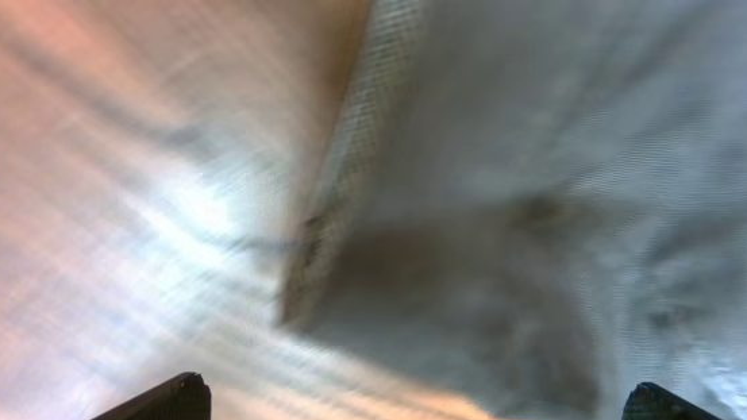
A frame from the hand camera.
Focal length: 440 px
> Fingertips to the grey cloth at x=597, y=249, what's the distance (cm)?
6.0 cm
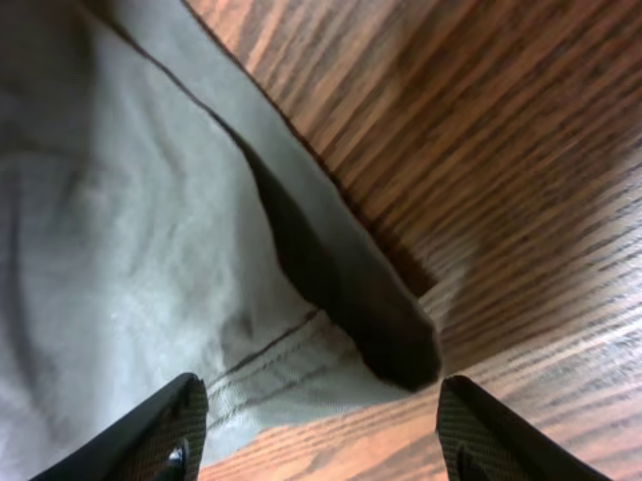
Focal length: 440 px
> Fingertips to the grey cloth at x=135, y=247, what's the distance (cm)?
6.0 cm
